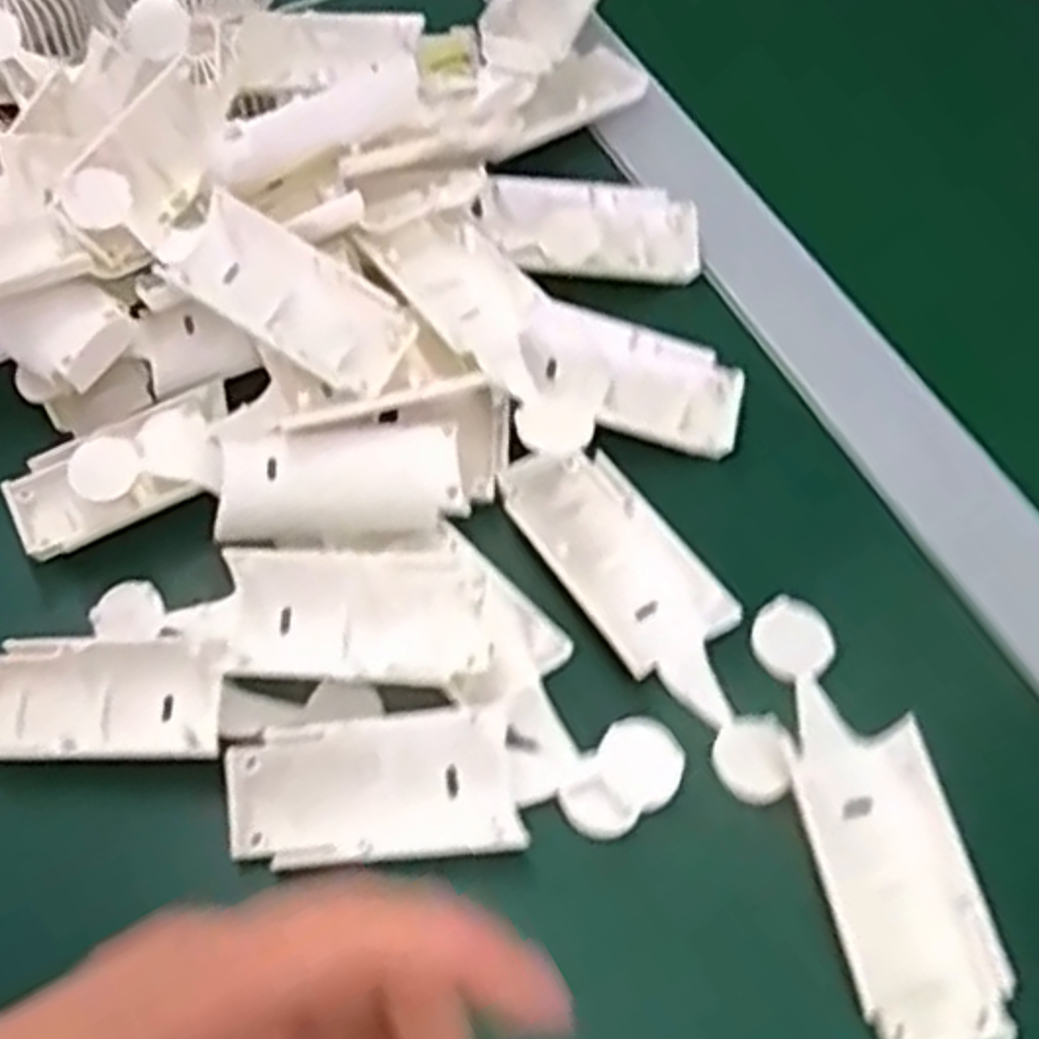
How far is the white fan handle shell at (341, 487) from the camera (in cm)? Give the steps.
Edges: (218, 498), (461, 479)
Real span ≈ 8.4 cm
Span in pixels = √((461 - 218)² + (498 - 479)²) = 244 px
Focal length ≈ 1220 px
Distance = focal length · real span / span in pixels = 1220 · 8.4 / 244 = 42.0 cm
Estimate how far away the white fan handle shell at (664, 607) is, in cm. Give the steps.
Edges: (515, 462), (790, 788)
Real span ≈ 13.9 cm
Span in pixels = √((790 - 515)² + (788 - 462)²) = 426 px
Distance = focal length · real span / span in pixels = 1220 · 13.9 / 426 = 39.8 cm
